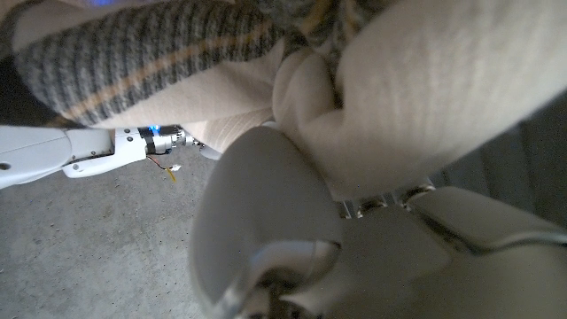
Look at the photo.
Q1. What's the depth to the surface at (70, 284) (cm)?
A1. 56.8 centimeters.

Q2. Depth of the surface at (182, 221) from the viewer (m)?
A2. 0.804 meters.

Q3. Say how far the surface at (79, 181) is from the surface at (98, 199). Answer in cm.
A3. 7.8 centimeters.

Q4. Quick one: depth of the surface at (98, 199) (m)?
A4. 0.659 meters.

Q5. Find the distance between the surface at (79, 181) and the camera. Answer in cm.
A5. 64.3 centimeters.

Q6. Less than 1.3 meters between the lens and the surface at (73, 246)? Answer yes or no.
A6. Yes.

